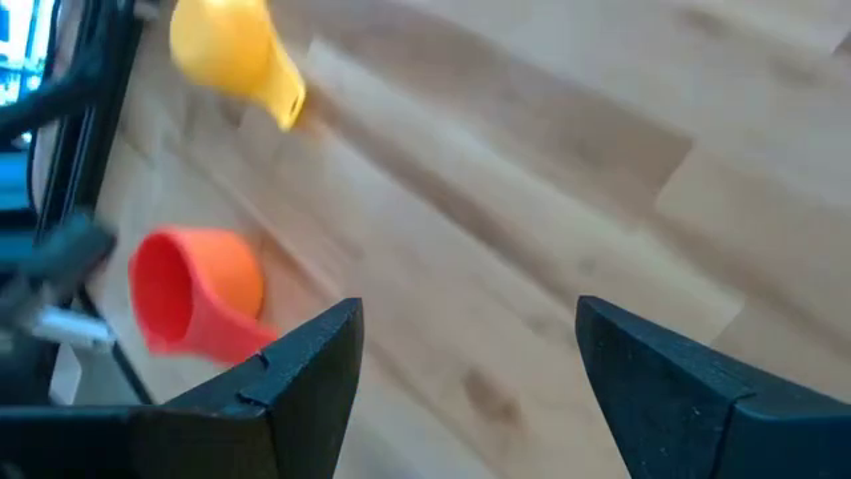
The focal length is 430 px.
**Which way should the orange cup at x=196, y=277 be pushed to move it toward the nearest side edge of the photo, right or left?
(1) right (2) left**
2

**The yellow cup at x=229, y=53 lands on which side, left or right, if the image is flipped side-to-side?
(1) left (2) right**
2

